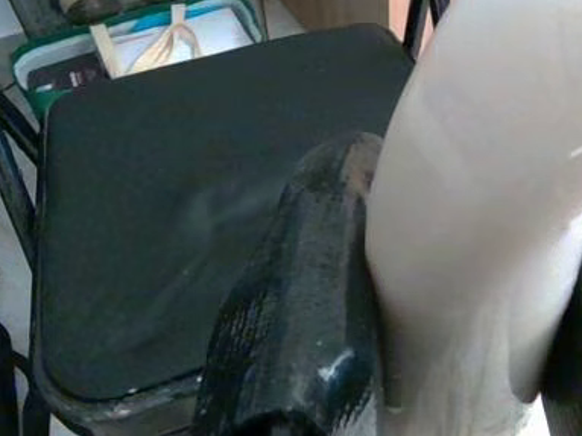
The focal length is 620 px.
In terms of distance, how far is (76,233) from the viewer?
1.703ft

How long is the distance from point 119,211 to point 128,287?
0.256 feet

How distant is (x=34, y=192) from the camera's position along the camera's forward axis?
0.591m

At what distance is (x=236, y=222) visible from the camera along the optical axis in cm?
50.7

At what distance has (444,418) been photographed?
0.073 m

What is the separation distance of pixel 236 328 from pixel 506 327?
27mm

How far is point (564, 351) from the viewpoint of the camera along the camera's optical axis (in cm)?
6.2

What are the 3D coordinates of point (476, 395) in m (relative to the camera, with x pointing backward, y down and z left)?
(-0.069, 0.020, -0.021)

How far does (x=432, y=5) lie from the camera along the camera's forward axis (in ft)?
1.982

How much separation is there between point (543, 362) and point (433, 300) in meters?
0.017

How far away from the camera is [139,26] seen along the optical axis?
1.046 meters

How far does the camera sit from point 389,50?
26.26 inches

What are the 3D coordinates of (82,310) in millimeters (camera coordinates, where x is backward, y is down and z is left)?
(-472, 66, 149)

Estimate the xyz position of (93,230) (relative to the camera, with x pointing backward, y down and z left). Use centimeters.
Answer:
(-51.9, 0.8, 15.8)

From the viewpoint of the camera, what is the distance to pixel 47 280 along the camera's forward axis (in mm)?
494

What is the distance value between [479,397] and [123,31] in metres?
1.075

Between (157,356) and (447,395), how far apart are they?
39.3 centimetres
